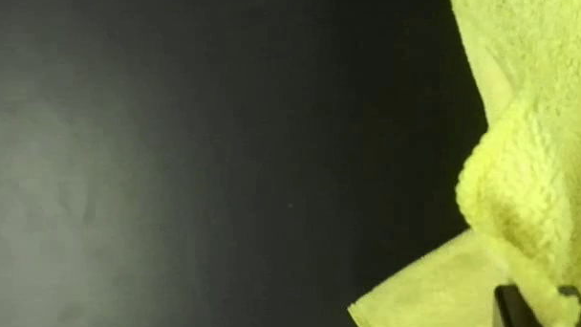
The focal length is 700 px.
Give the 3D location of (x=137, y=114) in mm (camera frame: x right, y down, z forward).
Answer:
(-65, -20, 324)

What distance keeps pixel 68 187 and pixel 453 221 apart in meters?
0.172

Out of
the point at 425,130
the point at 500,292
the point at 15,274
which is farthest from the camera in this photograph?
the point at 15,274

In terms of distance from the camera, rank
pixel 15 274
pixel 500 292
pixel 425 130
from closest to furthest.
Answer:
pixel 500 292
pixel 425 130
pixel 15 274

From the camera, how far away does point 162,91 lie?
32.0 centimetres

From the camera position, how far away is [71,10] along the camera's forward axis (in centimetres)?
32.7

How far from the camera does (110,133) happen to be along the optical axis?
328mm

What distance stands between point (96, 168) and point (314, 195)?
98 mm

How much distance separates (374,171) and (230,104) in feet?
0.222

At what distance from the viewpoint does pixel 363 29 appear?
11.73 inches

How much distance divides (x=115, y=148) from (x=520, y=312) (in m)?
0.226

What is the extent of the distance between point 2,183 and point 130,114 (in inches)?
2.71

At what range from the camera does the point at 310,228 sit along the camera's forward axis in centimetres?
31.0

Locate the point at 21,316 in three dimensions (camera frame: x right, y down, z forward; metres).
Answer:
(-0.122, 0.072, 0.346)

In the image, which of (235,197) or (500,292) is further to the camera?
(235,197)

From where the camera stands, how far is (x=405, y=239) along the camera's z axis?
30.0 cm

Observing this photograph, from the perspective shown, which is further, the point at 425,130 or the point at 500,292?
the point at 425,130

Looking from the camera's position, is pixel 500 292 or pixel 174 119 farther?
pixel 174 119

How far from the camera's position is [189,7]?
12.36 inches

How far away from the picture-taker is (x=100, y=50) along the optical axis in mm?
325

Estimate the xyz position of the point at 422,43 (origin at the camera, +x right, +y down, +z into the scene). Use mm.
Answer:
(55, -50, 293)

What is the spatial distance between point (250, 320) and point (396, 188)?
9.0 centimetres

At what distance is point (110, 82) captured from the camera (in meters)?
0.325
